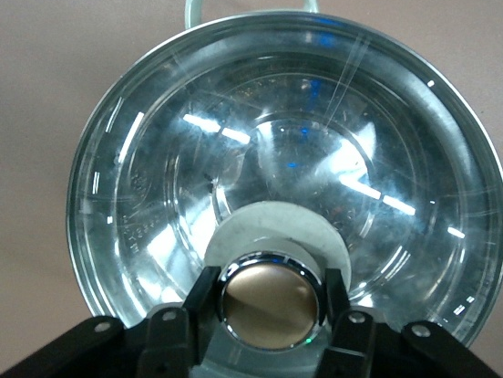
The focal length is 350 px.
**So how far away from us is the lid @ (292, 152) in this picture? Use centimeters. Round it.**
26 centimeters.

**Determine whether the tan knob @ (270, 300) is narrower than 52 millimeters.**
Yes.

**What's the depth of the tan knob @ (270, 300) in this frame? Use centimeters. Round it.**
14 centimeters.

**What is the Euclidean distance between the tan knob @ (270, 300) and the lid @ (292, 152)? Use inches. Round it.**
6 inches.

